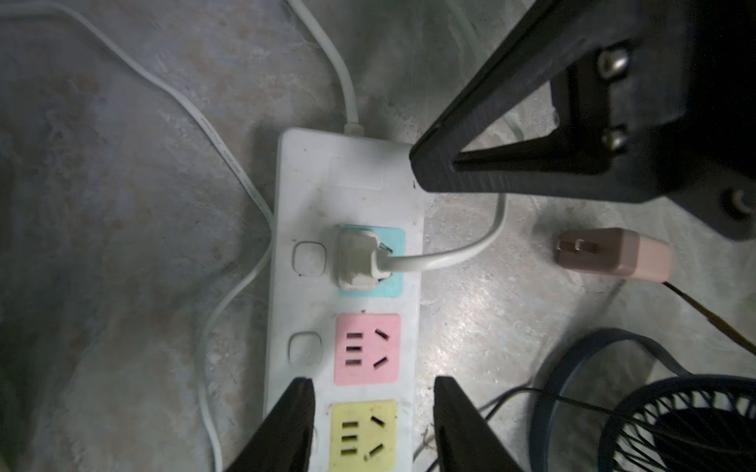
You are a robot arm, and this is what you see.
Operator: Judging by the camera view, is the white plug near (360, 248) farther away than 10cm from the gripper's fingertips, straight-line? Write 1 for yes and 0 for no.
Robot: 0
Operator: is the power strip left of my fingertips? Write 1 for yes and 0 for no.
Robot: 1
Operator: On the screen, to get to the white plug, which vertical direction does the power strip need to take?
Robot: Up.
